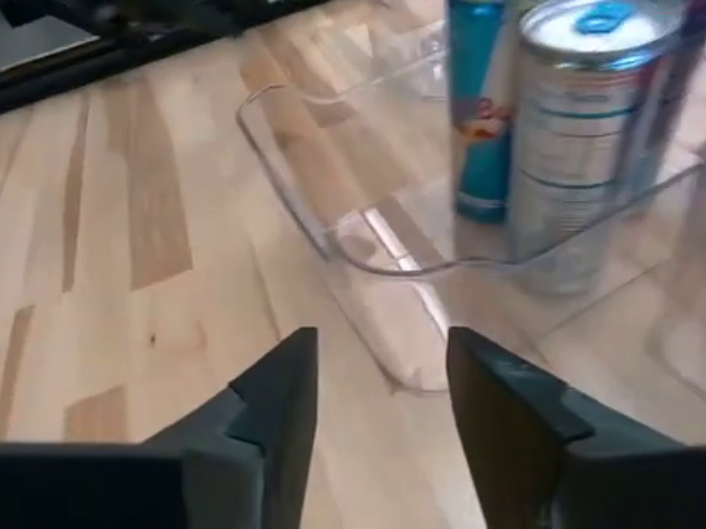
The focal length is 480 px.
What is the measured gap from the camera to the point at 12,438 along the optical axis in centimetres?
26.4

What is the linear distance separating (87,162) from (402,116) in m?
0.31

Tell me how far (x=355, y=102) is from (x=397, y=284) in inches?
8.99

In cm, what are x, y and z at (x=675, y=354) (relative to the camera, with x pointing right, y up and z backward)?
(15.5, -4.3, -23.4)

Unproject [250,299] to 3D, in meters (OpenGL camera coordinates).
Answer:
(-0.066, -0.022, -0.306)

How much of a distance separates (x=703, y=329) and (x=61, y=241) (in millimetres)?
440

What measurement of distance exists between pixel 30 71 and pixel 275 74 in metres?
0.35

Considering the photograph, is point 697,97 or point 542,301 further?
point 697,97

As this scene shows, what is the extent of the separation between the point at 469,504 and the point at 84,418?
0.696 feet

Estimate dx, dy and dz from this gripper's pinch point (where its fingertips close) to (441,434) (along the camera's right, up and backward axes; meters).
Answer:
(0.036, -0.061, -0.118)

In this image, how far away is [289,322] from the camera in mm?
287

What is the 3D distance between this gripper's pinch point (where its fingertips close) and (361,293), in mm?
184

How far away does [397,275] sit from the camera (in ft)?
0.98

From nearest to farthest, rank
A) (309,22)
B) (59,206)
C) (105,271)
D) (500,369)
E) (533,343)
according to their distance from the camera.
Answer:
(500,369)
(533,343)
(105,271)
(59,206)
(309,22)

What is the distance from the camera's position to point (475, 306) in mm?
273

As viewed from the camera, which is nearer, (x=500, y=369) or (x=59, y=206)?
(x=500, y=369)

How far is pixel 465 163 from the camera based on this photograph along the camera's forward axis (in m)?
0.29

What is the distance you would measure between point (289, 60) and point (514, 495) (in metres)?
0.55

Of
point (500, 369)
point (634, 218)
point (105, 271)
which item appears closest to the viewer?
point (500, 369)

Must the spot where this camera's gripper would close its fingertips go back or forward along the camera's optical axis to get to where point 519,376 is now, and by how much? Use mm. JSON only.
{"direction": "back", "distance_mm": 29}

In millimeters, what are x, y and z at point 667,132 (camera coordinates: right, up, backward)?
(155, 65, -242)

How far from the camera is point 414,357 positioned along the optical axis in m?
0.26

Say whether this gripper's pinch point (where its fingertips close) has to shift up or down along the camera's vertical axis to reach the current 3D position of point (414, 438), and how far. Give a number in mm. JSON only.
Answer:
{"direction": "down", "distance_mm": 64}

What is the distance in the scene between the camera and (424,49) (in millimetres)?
499

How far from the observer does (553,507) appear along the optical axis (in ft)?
0.21

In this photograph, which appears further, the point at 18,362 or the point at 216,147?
the point at 216,147

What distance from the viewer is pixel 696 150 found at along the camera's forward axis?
32.6 cm
